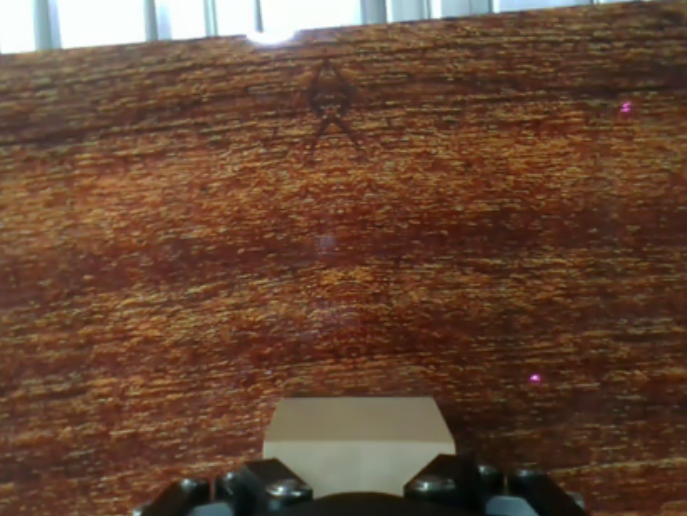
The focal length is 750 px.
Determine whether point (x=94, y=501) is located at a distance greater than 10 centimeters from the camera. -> Yep
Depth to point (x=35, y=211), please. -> 28 centimeters
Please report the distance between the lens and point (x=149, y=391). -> 29 centimeters
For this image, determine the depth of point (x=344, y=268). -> 28 centimeters
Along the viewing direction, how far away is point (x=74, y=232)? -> 28 centimeters
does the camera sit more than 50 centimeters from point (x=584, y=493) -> Nope
